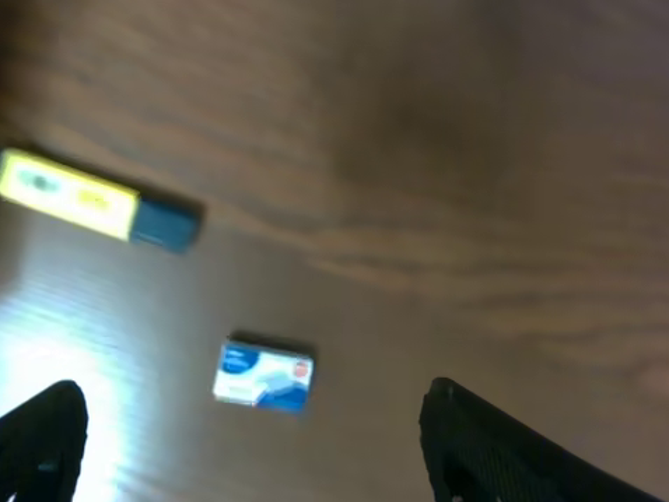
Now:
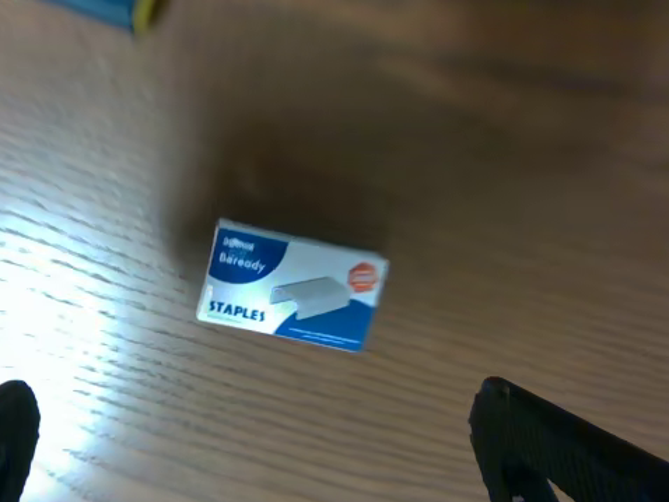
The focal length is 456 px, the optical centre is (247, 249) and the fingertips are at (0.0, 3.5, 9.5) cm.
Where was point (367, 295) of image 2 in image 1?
[303, 378]
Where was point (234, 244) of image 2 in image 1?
[232, 353]
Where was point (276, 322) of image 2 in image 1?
[256, 394]
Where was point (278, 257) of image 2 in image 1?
[255, 359]
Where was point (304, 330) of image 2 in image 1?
[270, 398]
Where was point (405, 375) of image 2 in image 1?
[330, 426]
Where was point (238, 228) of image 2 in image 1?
[234, 344]
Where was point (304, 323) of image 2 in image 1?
[270, 394]
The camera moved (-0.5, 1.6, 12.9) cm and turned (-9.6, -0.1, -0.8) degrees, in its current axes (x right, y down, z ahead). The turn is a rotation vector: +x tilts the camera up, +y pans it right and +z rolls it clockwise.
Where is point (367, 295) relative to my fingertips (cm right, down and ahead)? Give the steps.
In image 1: (303, 378)
Lens distortion: small
Corrected for the turn = (303, 378) rotated by (9.6, 0.1, 0.8) degrees = (301, 299)
Shift in x = 301 − 367 = -66 px
Pixels from centre = 301 − 247 = 54 px
Depth = (focal length × move right − pixels from centre × move ahead) / shift = (456 × (-0.5) − 54 × 12.9) / (-66) = (-228 − 696.6) / (-66) = -924.6 / (-66) = 14.0 cm
Right of the camera = (x − centre x) × depth / focal length = (367 − 247) × 14.0 / 456 = 3.7 cm
Down from the camera = (y − centre y) × depth / focal length = (295 − 249) × 14.0 / 456 = 1.4 cm
From the fingertips = (right, down, depth) − fingertips = (3.7, 1.4, 14.0) − (0.0, 3.5, 9.5) = (3.7, -2.1, 4.5) cm
Between the fingers? no
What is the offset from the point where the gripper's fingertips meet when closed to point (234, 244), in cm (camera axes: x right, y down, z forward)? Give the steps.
In image 1: (232, 353)
Lens distortion: small
Corrected for the turn = (232, 353) rotated by (9.6, 0.1, 0.8) degrees = (232, 275)
Shift in y = 275 − 244 = 31 px
Pixels from centre = 275 − 249 = 26 px
Depth = (focal length × move down − pixels from centre × move ahead) / shift = (456 × 1.6 − 26 × 12.9) / 31 = (729.6 − 335.4) / 31 = 394.2 / 31 = 12.7 cm
Right of the camera = (x − centre x) × depth / focal length = (234 − 247) × 12.7 / 456 = -0.4 cm
Down from the camera = (y − centre y) × depth / focal length = (244 − 249) × 12.7 / 456 = -0.1 cm
From the fingertips = (right, down, depth) − fingertips = (-0.4, -0.1, 12.7) − (0.0, 3.5, 9.5) = (-0.4, -3.6, 3.2) cm
Between the fingers? no
